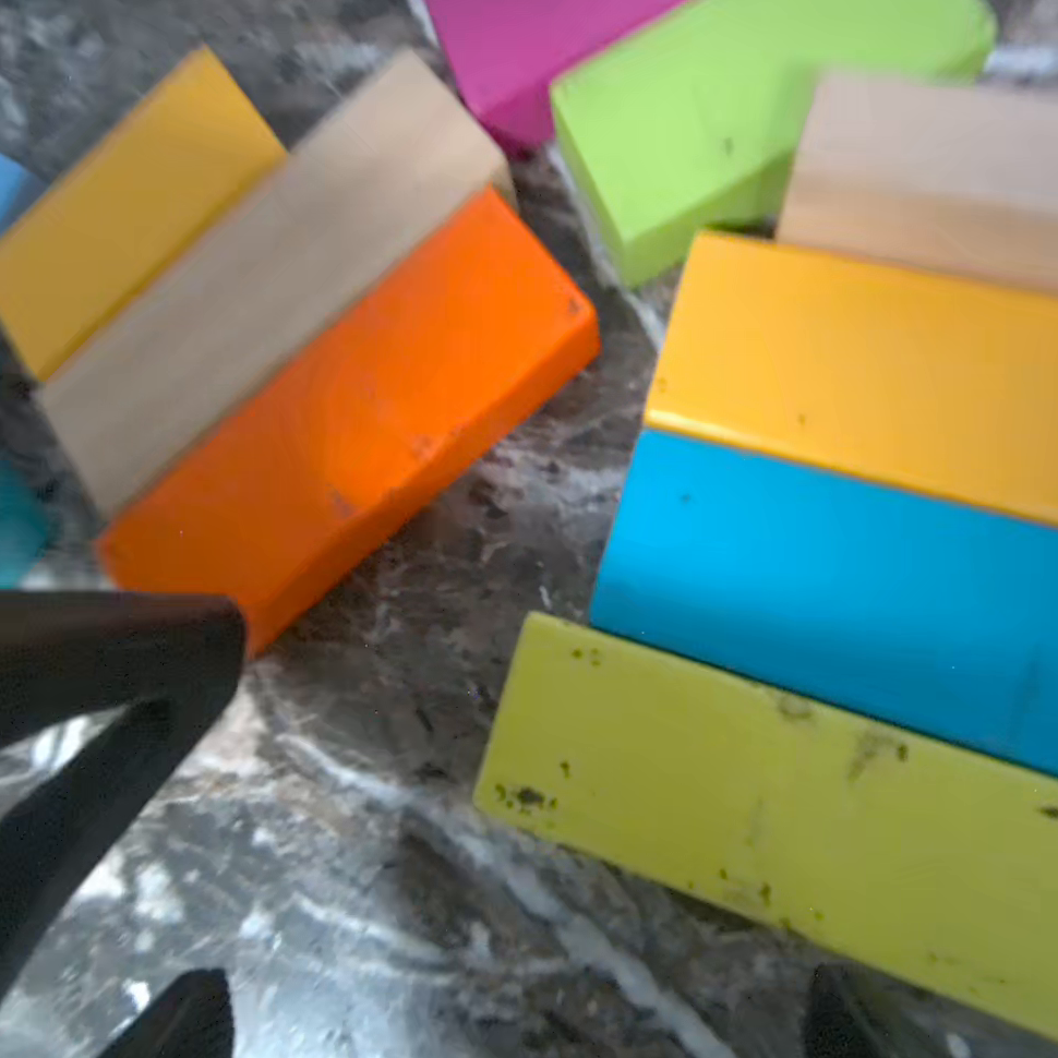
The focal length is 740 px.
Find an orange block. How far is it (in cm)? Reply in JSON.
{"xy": [455, 349], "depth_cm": 11.8}
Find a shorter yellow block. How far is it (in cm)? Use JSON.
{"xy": [1000, 885], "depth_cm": 9.3}
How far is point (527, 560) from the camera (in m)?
0.125
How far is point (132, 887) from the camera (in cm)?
13.2
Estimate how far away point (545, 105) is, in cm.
12.4
